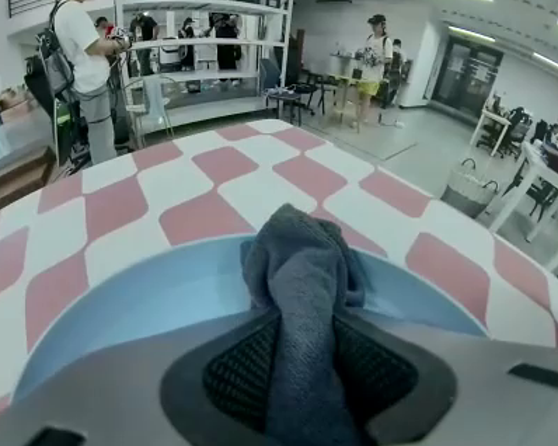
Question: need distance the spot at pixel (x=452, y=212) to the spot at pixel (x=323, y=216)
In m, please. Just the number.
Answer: 0.17

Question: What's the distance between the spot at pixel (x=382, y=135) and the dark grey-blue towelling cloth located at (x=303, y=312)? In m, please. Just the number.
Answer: 3.27

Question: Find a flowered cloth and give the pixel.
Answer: Not in frame

